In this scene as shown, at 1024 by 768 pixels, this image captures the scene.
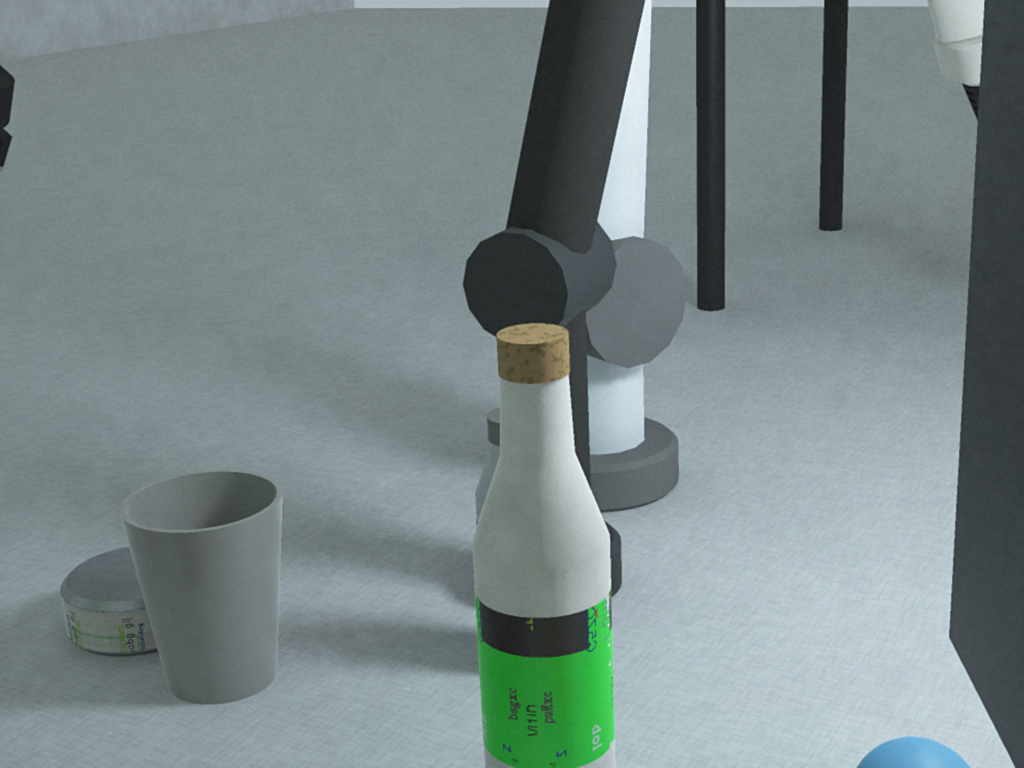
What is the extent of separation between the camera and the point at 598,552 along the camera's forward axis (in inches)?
24.63

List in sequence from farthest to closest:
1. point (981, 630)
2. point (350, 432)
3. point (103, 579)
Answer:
point (350, 432)
point (103, 579)
point (981, 630)

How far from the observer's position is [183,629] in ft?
2.53

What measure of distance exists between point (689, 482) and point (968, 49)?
425 millimetres

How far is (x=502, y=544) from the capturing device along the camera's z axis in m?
0.62

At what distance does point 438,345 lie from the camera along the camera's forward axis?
1403 millimetres

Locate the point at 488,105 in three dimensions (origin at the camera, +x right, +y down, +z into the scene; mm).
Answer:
(-47, -562, 2978)

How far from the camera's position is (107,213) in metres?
2.09

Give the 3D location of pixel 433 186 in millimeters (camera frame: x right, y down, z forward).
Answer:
(-116, -291, 2173)

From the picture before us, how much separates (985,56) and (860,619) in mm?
436

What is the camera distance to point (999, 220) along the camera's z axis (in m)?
0.48

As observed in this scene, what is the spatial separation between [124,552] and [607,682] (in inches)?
14.69

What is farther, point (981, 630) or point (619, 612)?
point (619, 612)

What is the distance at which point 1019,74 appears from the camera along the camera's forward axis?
1.486ft

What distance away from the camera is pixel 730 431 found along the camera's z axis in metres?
1.15

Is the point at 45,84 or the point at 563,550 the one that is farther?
the point at 45,84

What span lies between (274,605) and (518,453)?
240 millimetres
